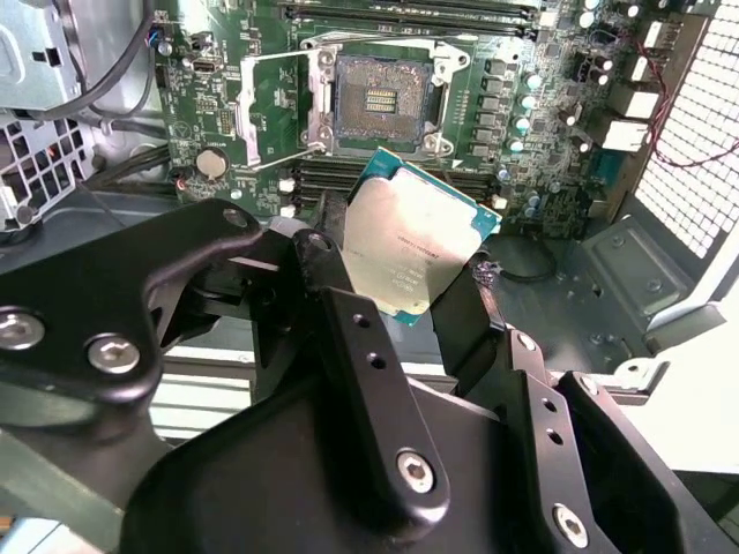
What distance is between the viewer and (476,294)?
5.37 inches

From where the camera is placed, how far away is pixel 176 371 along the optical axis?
0.225 m

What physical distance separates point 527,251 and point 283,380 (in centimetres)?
27.6

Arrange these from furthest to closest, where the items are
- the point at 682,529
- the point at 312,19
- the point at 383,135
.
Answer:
the point at 383,135 > the point at 312,19 > the point at 682,529

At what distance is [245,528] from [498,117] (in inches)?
11.54

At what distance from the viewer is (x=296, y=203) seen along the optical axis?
326 millimetres

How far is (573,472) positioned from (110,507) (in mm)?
71

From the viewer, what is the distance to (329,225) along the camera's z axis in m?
0.124

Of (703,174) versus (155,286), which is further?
(703,174)

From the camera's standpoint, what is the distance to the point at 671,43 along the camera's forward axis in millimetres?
255

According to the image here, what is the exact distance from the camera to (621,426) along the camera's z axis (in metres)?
0.100

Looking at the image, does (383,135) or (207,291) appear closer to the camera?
(207,291)

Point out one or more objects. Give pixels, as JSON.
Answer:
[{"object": "cpu cover", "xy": [248, 110]}]

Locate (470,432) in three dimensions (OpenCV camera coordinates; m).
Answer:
(0.019, 0.029, 0.085)

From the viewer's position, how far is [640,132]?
0.270 meters

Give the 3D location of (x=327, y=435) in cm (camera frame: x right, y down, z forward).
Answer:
(-0.6, 2.5, 7.0)

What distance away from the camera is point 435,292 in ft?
0.506

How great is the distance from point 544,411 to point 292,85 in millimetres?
260
